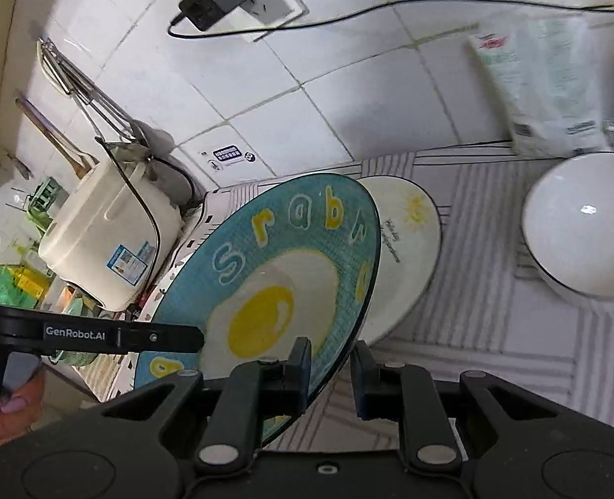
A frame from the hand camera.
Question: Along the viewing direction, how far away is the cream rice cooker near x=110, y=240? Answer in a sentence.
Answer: The depth is 0.585 meters.

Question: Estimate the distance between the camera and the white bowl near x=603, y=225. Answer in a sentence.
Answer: It's 0.218 meters away.

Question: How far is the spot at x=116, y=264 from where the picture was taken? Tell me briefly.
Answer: Maybe 0.595 meters.

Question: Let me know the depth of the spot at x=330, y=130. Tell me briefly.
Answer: About 0.446 meters from the camera.

